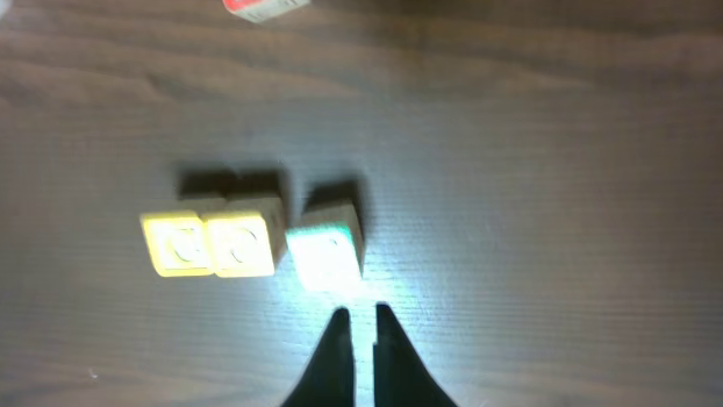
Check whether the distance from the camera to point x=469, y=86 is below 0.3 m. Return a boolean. true
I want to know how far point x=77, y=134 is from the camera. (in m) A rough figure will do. 0.19 m
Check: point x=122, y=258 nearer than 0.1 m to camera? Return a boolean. false
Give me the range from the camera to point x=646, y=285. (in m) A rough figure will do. 0.20 m
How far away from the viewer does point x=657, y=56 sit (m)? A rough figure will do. 0.16 m
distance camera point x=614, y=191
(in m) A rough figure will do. 0.18 m
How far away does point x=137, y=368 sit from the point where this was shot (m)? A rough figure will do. 0.24 m
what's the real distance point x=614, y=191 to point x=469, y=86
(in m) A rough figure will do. 0.09 m
